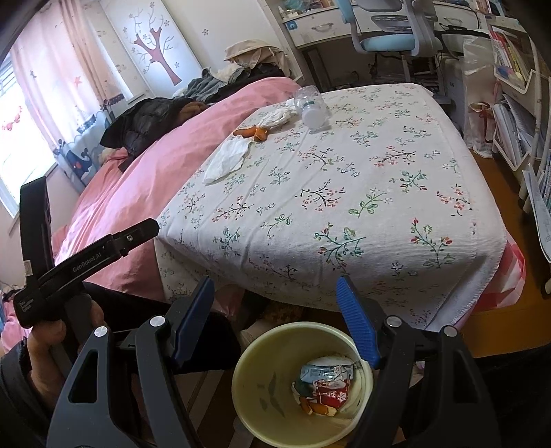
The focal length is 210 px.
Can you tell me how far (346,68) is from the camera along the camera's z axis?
133.6cm

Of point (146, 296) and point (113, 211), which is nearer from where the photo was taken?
point (146, 296)

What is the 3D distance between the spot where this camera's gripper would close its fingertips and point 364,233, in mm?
92

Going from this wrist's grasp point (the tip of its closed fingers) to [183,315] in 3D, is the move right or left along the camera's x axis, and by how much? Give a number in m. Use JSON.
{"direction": "left", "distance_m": 0.040}

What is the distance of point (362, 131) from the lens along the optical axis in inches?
11.70

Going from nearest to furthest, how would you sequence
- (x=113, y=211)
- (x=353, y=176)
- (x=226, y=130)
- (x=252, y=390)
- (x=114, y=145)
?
(x=353, y=176) < (x=252, y=390) < (x=113, y=211) < (x=226, y=130) < (x=114, y=145)

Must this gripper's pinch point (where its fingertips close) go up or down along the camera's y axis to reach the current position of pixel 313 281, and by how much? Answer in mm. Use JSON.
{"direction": "down", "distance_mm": 25}

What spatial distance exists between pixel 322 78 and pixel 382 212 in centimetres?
166.2

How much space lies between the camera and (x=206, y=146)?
1.661 feet

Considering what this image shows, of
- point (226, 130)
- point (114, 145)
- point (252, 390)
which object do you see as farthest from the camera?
point (114, 145)

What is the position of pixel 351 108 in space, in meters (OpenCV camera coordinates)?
(0.162, -0.242, 0.378)

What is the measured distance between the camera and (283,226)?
21.9cm

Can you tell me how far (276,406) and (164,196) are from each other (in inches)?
20.05

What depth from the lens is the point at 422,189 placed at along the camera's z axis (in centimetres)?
17.3

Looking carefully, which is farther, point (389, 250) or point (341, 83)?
point (341, 83)

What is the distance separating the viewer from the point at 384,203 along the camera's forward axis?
0.603 ft

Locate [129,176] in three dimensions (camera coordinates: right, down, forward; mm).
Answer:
(-508, -164, 607)

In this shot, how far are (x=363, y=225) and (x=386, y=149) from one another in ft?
0.448

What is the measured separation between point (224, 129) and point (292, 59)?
860 millimetres

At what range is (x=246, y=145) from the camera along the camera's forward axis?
0.419 meters

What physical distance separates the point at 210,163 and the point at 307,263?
1.142 feet

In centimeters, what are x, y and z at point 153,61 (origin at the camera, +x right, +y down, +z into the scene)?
(-101.3, -135.6, 116.9)

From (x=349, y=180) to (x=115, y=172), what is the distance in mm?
1341

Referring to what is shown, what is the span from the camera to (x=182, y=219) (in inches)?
12.41

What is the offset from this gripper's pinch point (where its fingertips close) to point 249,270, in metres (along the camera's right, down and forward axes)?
(-0.032, 0.021, 0.128)

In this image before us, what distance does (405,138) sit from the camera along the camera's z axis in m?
0.241

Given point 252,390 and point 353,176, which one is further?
point 252,390
